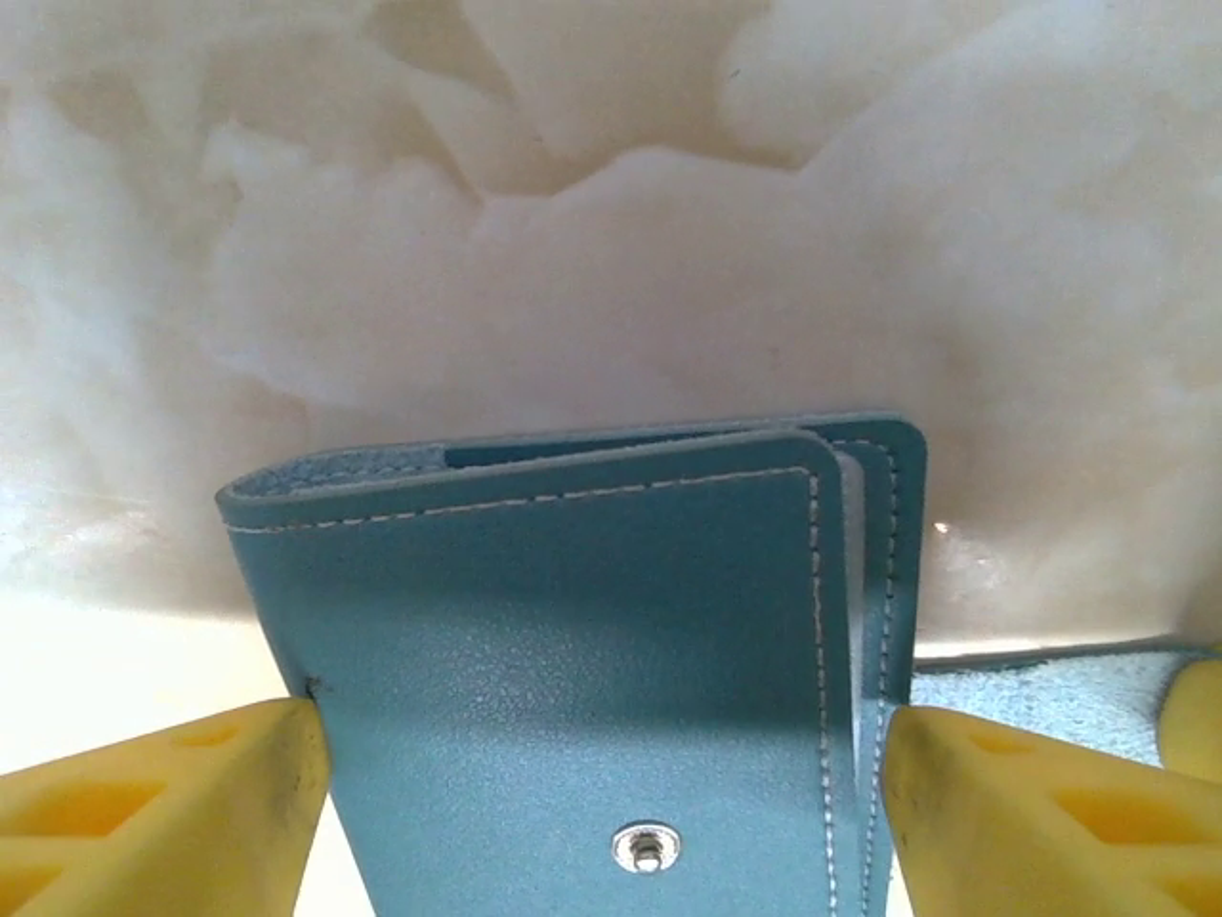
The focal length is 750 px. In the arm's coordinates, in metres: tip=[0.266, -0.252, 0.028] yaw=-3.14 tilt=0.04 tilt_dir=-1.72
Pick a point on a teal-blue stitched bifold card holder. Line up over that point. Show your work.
Teal-blue stitched bifold card holder: at (604, 663)
Going straight down, the gripper lands at: (604, 739)
Error right in the picture: about -0.001 m
Error up in the picture: about 0.014 m
Picture right, in the arm's axes = (cos(yaw), sin(yaw)) = (cos(-3.14), sin(-3.14)) = (-1.000, -0.002)
Picture up, in the arm's axes = (-sin(yaw), cos(yaw)) = (0.002, -1.000)
Move = error right * picture right + error up * picture up = -0.001 * (-1.000, -0.002) + 0.014 * (0.002, -1.000) = (0.001, -0.014) m
Goal = tip + move = (0.266, -0.252) + (0.001, -0.014) = (0.267, -0.266) m
Distance to move = sqrt(0.001^2 + (-0.014)^2) = 0.014 m
Already lined up (within 0.02 m)? 0.014 < 0.02, so yes
